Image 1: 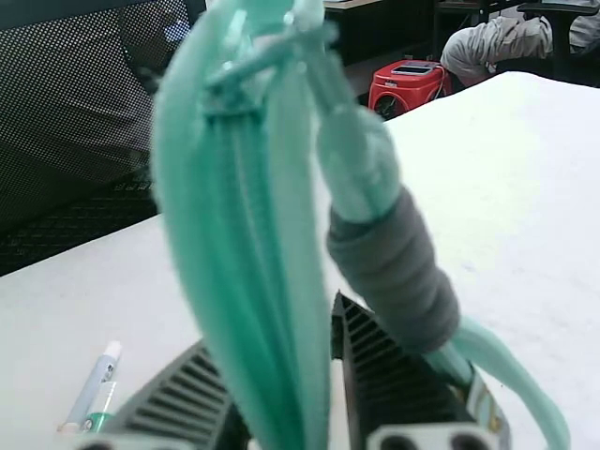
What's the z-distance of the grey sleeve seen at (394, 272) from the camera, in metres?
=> 0.083 meters
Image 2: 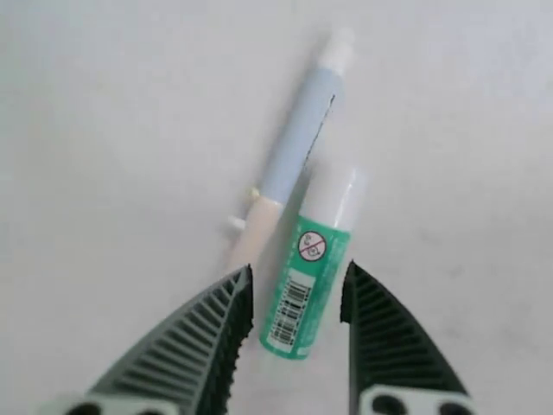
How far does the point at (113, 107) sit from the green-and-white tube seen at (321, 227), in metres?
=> 0.091 meters
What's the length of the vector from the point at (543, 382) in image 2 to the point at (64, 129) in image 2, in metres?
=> 0.206 meters
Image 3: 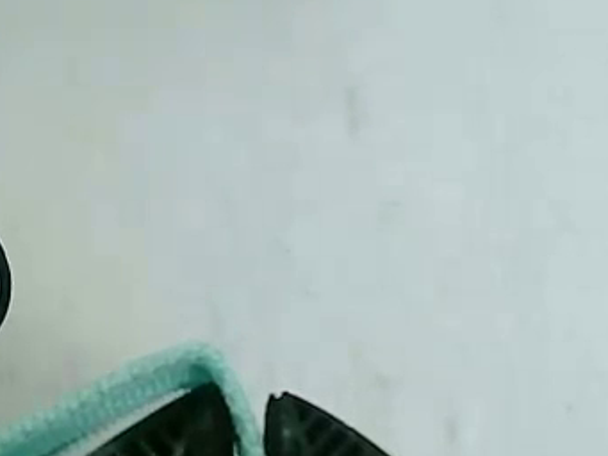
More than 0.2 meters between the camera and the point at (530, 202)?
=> yes
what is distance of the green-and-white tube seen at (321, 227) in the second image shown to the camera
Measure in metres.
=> 0.133 meters
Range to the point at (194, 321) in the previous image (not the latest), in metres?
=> 0.104 meters
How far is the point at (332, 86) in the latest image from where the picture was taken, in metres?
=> 0.362 meters
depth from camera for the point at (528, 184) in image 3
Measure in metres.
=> 0.344 meters
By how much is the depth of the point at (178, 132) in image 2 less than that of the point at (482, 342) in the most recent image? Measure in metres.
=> 0.172 meters
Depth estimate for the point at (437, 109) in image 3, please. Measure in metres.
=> 0.358 meters
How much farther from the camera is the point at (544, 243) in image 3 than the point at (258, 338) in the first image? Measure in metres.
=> 0.252 meters
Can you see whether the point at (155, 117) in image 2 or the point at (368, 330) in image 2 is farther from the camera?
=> the point at (155, 117) in image 2
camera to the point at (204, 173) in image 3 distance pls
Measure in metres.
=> 0.348 meters
